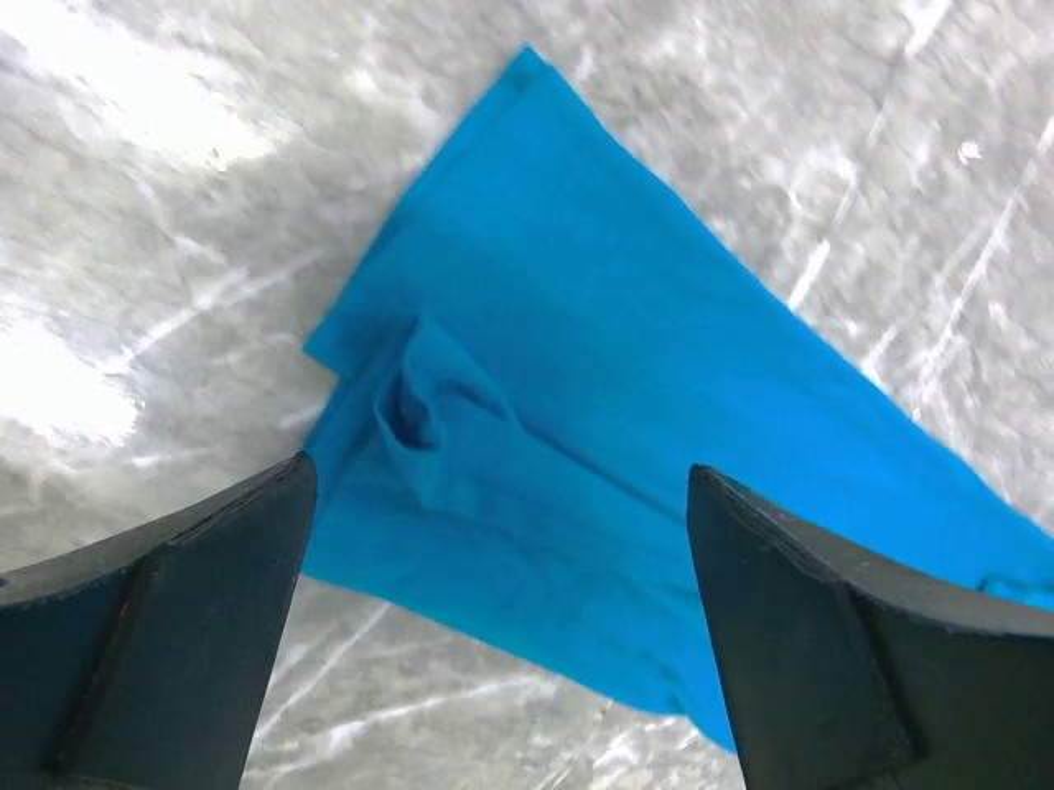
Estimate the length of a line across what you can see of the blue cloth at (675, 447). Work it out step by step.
Physical size ≈ 18.4 cm
Endpoints: (490, 643), (796, 320)
Size in the image = √((796 − 490)² + (643 − 320)²) = 445 px
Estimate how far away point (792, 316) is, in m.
0.268
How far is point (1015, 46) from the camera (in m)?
0.279
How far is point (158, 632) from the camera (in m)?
0.087
